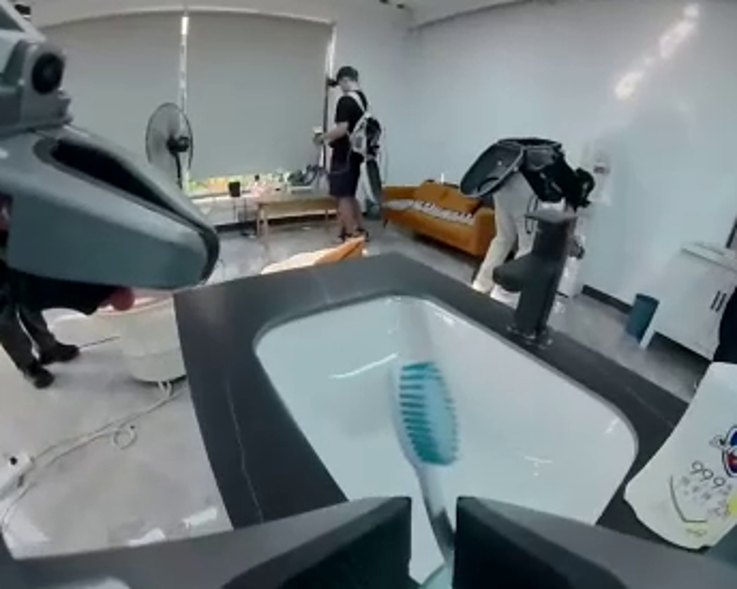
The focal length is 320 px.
Of the surface at column 305, row 223 and the surface at column 673, row 236, the one nearer the lens is the surface at column 673, row 236.
From the camera, the surface at column 487, row 238 is more distant than the surface at column 680, row 384 by 1.4 metres.
The camera is separated from the surface at column 438, row 206 by 3.6 metres.
The estimated distance from the surface at column 673, row 236 to the surface at column 318, row 195 is 3.4 metres.
The 3D distance between the surface at column 712, row 318 and the surface at column 487, row 238 comes to 1.9 metres.
The camera is separated from the surface at column 318, row 195 by 3.7 metres.
The surface at column 712, row 318 is at a depth of 1.3 metres.
Measured point to point, the surface at column 680, row 384 and the surface at column 438, row 206 are 2.9 metres apart.
